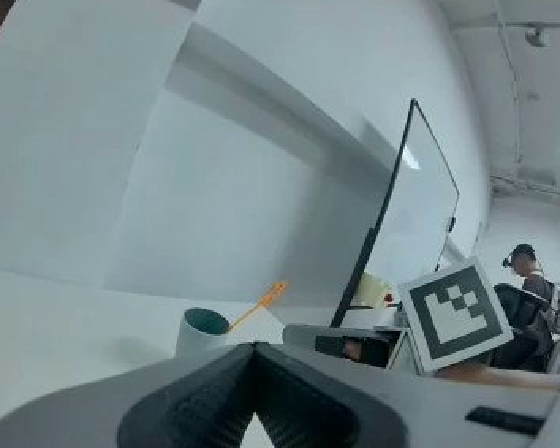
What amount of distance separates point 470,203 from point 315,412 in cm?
361.1

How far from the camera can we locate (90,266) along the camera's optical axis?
442 millimetres

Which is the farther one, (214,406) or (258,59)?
(258,59)

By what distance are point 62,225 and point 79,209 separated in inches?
2.09

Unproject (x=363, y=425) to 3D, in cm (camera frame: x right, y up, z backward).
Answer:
(2.1, -4.8, -4.7)

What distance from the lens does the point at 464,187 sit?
7.557 ft

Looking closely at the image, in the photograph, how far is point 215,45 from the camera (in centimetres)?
56.8

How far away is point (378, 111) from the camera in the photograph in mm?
1006

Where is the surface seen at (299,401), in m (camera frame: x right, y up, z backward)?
(0.008, -0.060, -0.070)

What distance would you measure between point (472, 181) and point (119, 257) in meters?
3.491

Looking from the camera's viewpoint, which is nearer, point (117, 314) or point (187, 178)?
point (117, 314)

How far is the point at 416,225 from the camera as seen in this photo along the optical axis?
45.20 inches

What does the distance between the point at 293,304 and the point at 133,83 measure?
112.5cm

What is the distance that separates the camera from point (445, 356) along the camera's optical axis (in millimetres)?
129

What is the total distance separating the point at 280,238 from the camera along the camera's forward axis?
1026 millimetres

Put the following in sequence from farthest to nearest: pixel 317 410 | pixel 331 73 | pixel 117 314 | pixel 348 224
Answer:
pixel 348 224 → pixel 331 73 → pixel 117 314 → pixel 317 410

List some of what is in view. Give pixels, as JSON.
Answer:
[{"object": "cup", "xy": [204, 328]}]

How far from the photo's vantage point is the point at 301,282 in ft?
3.874
